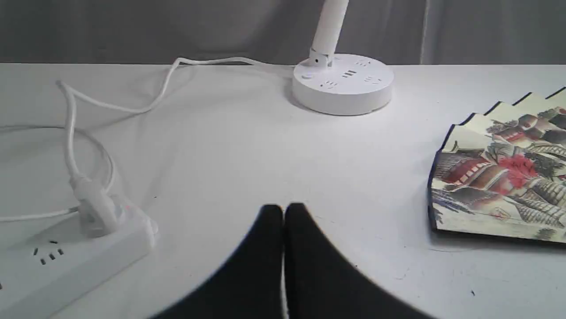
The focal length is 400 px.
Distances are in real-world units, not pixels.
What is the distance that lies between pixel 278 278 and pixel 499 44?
1.316 metres

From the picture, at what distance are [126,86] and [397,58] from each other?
89.8cm

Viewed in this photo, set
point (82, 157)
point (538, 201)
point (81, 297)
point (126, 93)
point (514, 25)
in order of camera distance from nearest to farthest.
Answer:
point (81, 297)
point (538, 201)
point (82, 157)
point (126, 93)
point (514, 25)

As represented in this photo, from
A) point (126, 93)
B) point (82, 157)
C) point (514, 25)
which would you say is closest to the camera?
point (82, 157)

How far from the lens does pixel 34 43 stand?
118.0 centimetres

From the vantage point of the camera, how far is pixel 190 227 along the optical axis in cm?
37.4

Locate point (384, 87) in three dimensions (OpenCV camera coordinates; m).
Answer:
(0.145, -0.066, 0.545)

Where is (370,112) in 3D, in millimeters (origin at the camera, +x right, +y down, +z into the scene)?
(127, -33, 547)

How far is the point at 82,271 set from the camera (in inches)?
11.89

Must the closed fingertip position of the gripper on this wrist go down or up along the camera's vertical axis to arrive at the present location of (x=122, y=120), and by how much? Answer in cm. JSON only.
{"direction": "up", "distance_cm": 5.1}

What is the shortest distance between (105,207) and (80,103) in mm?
323

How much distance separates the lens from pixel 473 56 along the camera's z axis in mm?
1218

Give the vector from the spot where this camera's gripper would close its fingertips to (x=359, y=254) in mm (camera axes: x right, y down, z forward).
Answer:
(68, 72, 222)

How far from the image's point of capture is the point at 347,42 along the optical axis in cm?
125.0

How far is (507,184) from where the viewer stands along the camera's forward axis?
1.334 feet

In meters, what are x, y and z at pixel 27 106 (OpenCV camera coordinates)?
(-0.363, -0.043, 0.581)

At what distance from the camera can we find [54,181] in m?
0.434

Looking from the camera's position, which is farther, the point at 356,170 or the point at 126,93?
the point at 126,93

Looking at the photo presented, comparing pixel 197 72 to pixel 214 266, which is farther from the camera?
pixel 197 72

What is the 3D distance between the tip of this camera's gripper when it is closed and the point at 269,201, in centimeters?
28.1

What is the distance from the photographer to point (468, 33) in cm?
118.3

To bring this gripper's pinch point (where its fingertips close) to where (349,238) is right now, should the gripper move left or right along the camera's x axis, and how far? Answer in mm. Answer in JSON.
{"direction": "right", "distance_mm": 62}

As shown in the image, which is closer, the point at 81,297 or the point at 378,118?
the point at 81,297

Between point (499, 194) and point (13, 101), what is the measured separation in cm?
65.2

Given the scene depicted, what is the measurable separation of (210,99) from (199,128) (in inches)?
3.17

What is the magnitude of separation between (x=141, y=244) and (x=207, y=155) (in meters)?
0.152

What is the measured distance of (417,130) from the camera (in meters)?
0.506
